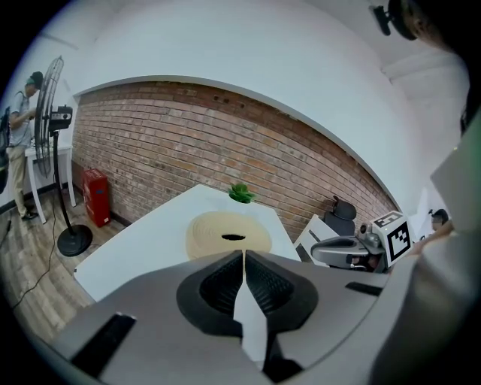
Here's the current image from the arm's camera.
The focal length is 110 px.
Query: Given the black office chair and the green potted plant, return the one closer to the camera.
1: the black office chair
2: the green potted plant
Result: 2
